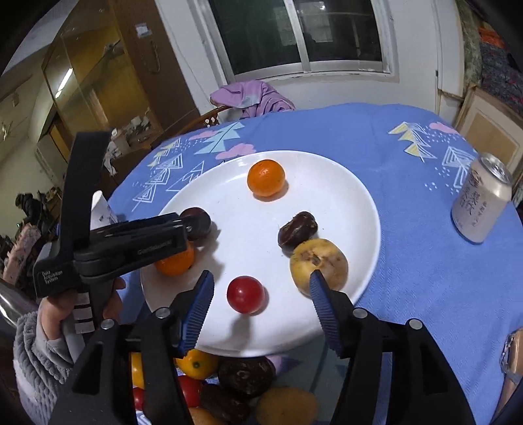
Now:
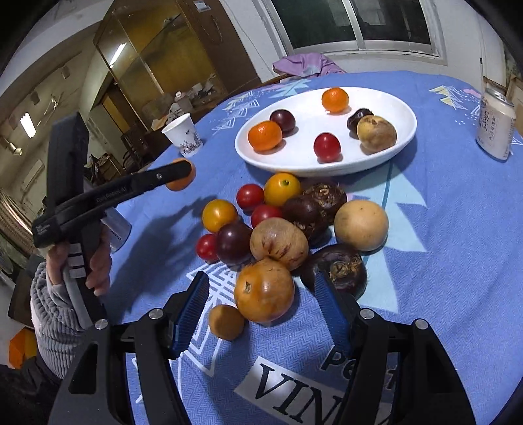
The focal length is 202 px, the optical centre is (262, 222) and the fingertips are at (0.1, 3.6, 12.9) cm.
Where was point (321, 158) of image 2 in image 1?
[239, 311]
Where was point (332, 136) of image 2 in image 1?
[253, 282]
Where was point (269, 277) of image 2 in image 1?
out of view
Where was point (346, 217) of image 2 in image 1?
[266, 417]
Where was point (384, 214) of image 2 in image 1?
[312, 408]
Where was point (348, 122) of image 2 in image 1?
[280, 241]
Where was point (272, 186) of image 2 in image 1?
[183, 365]
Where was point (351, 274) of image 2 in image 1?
out of view
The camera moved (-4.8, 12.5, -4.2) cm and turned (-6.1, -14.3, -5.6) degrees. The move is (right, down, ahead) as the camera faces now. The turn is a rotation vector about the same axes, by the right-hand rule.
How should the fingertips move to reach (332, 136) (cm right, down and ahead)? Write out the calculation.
Same point in image 1: (253, 282)
Lens distortion: too large to triangulate
Depth ~ 19.0 cm
Right of the camera ~ 7.4 cm
Down from the camera ~ -9.1 cm
Offset = (right, down, depth) - fingertips = (7.4, -9.1, 19.0) - (0.1, 3.6, 12.9) = (7.3, -12.7, 6.1) cm
Between the fingers? no
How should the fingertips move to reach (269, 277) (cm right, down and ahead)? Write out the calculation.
Same point in image 1: out of view, so can't triangulate
Depth ~ 12.4 cm
Right of the camera = (x - centre x) * depth / focal length = (269 - 262) * 12.4 / 202 = 0.4 cm
Down from the camera = (y - centre y) * depth / focal length = (277 - 222) * 12.4 / 202 = 3.4 cm
Offset = (right, down, depth) - fingertips = (0.4, 3.4, 12.4) - (0.1, 3.6, 12.9) = (0.3, -0.2, -0.5) cm
Between the fingers? yes
